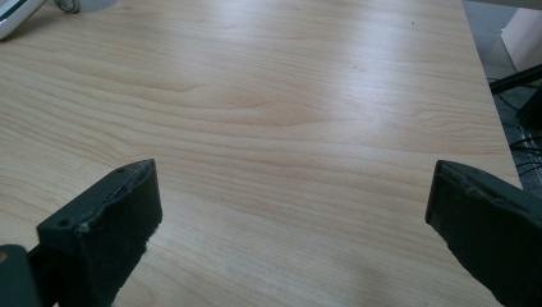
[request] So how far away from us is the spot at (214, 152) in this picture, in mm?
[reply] 156 mm
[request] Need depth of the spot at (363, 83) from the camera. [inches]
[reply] 8.1 in
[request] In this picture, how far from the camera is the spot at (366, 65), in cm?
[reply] 22.2 cm
